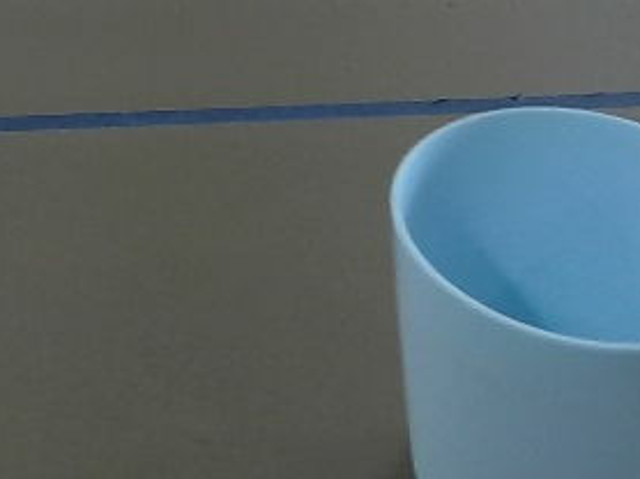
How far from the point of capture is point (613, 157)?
9.68 inches

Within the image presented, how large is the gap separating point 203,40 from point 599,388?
0.925 feet

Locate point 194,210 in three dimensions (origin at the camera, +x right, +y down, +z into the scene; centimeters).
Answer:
(-4.1, -1.0, 35.1)

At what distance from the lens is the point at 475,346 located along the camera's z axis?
20.4cm

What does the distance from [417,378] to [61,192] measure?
17.0cm

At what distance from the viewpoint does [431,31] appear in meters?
0.450

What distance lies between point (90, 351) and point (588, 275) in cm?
13.7

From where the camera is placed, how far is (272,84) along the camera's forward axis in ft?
1.356

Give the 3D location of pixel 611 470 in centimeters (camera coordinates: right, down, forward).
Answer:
(5.9, 4.6, 22.0)

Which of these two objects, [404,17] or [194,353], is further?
[404,17]

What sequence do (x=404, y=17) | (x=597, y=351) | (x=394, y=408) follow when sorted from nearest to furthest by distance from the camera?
(x=597, y=351) < (x=394, y=408) < (x=404, y=17)

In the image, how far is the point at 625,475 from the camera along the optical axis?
8.77 inches

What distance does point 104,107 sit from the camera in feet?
1.303

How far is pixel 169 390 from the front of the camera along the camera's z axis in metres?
0.292

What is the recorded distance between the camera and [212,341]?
0.305 m

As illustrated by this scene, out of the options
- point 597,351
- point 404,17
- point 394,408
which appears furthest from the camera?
point 404,17

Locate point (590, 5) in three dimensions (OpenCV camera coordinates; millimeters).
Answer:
(121, -104, 471)

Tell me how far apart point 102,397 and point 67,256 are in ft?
0.195

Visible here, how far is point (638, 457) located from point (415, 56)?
0.246 m

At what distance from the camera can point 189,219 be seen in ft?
1.138

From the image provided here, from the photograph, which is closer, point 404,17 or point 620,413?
point 620,413

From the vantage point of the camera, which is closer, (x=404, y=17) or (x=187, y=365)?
(x=187, y=365)
